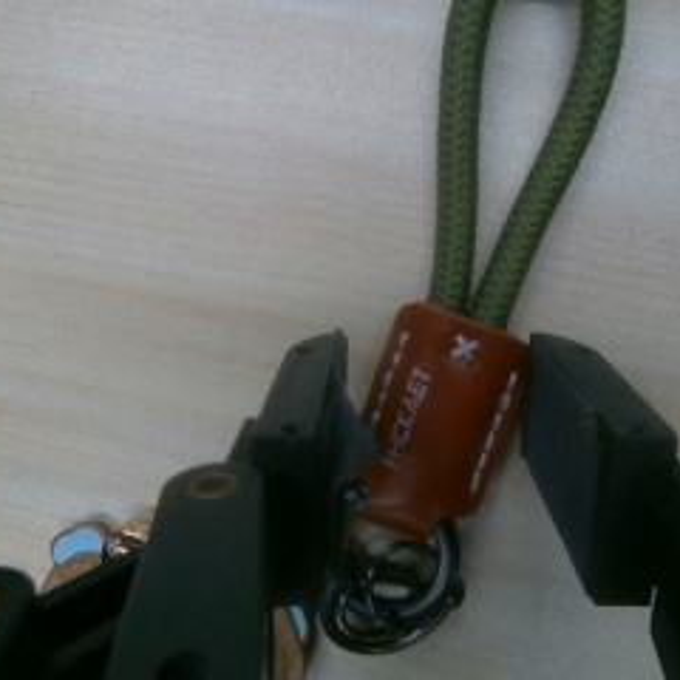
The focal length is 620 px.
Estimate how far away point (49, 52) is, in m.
0.133
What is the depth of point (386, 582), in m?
0.098
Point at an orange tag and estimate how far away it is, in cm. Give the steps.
Pixel: (446, 389)
Opposite edges: (397, 531), (474, 321)
Span in pixels = √((474 - 397)² + (531 - 321)²) = 224 px
Real span ≈ 3.4 cm
Distance from the camera = focal length · real span / span in pixels = 620 · 3.4 / 224 = 9.4 cm
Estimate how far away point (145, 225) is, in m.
0.133
